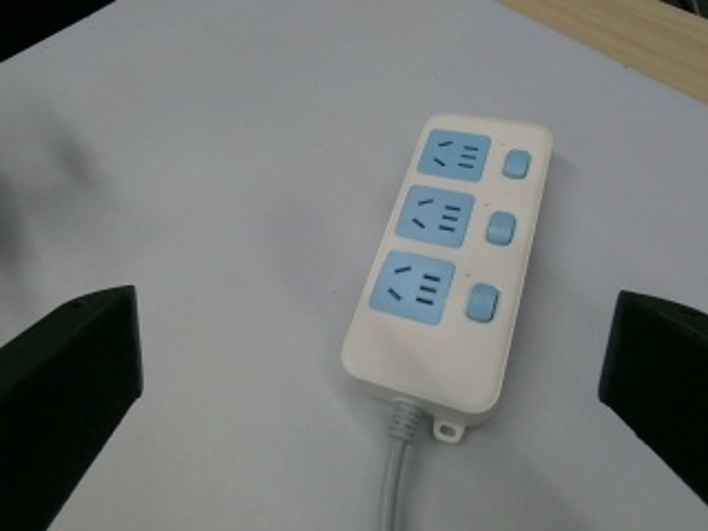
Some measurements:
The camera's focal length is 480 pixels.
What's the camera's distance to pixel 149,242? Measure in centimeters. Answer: around 30.1 centimeters
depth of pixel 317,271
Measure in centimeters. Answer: around 27.2 centimeters
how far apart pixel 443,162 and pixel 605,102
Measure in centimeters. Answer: around 12.5 centimeters
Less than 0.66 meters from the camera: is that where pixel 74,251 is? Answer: yes
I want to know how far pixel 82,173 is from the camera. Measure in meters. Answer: around 0.342 meters
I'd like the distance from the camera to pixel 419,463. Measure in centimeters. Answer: around 21.5 centimeters
